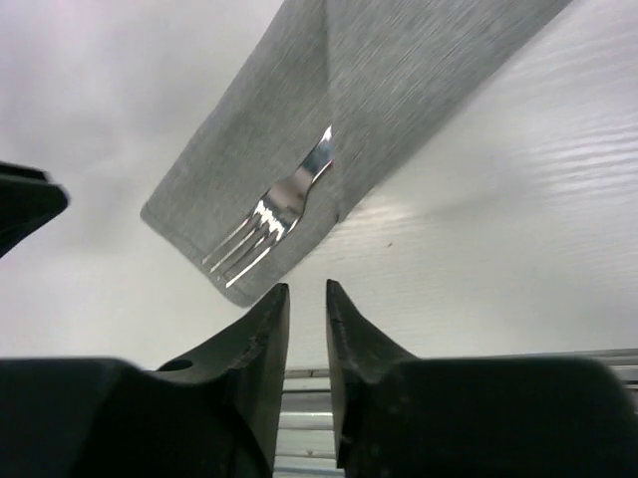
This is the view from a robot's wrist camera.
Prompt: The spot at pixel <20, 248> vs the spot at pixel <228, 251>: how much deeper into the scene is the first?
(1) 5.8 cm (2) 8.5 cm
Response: (2)

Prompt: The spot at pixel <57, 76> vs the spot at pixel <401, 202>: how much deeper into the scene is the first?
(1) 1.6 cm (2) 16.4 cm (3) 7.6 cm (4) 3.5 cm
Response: (4)

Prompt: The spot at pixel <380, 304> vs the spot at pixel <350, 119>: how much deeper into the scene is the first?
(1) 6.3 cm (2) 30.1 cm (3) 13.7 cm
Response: (1)

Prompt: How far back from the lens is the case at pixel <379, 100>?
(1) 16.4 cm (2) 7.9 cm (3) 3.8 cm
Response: (1)

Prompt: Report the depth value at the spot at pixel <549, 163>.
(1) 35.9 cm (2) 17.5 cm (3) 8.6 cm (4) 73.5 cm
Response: (2)

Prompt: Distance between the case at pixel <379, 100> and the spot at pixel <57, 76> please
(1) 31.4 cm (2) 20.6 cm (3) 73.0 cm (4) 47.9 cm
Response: (2)

